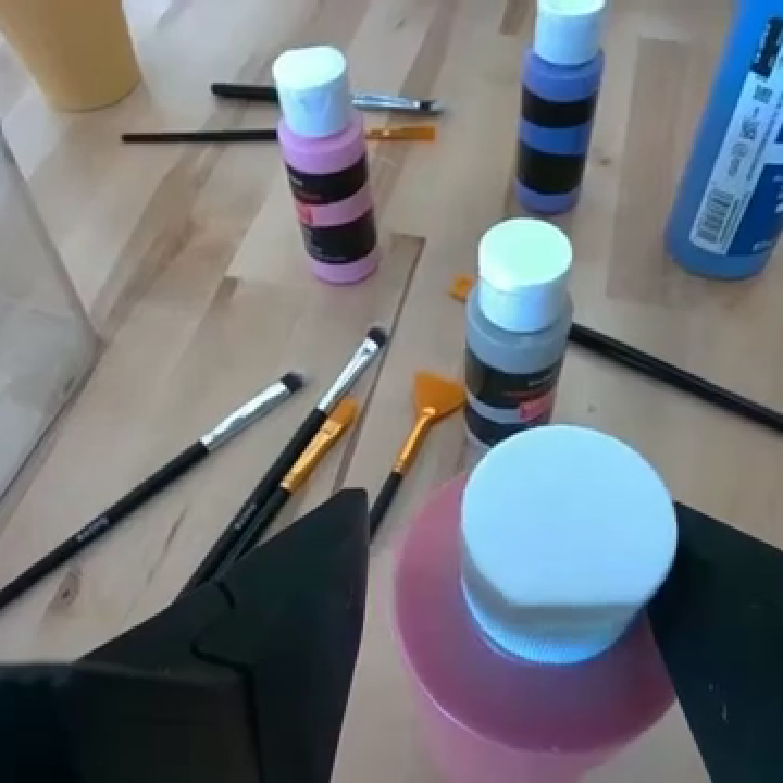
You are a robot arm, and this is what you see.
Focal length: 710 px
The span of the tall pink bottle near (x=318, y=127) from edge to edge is 1.2 inches.
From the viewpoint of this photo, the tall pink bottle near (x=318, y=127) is 10.1 inches away.
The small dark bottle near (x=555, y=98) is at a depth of 11.7 inches.
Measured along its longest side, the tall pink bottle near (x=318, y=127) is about 3.9 inches.
